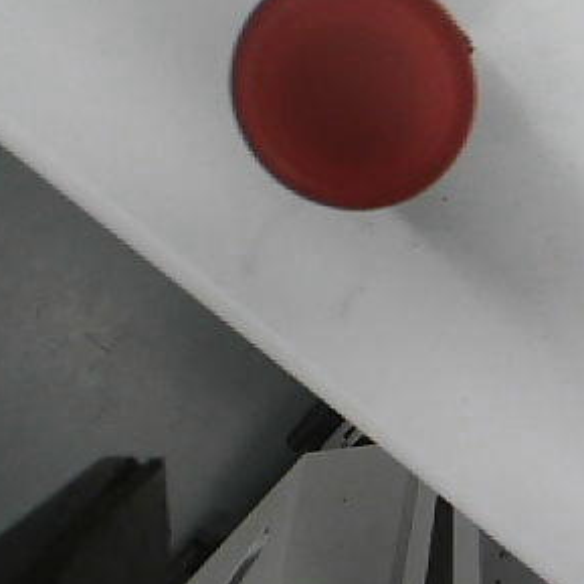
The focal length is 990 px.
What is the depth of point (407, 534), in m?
0.857
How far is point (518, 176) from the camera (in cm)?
23.7
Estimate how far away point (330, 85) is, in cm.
15.5
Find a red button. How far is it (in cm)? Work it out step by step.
Position in the image: (354, 93)
Opposite edges: (233, 86), (473, 86)
Apparent span = 473 - 233 = 240 px
Real span ≈ 3.8 cm
Distance = focal length × real span / apparent span = 990 × 3.8 / 240 = 15.7 cm
